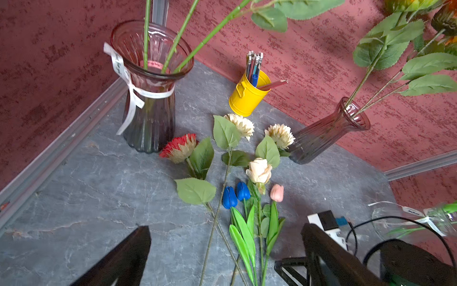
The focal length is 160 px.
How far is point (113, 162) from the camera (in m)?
0.319
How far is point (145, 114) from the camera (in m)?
0.263
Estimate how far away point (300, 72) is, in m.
0.553
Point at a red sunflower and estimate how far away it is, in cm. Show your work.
Location: (179, 147)
Opposite edges: (171, 140), (190, 154)
Apparent size = √((190 - 171)² + (154 - 140)²) = 24 px
Real size ≈ 4.7 cm
Depth = focal length × real size / apparent size = 160 × 4.7 / 24 = 31.3 cm
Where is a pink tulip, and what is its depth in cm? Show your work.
Location: (276, 192)
Opposite edges: (276, 201), (277, 184)
Apparent size = √((277 - 276)² + (201 - 184)²) = 17 px
Real size ≈ 4.3 cm
Depth = focal length × real size / apparent size = 160 × 4.3 / 17 = 40.5 cm
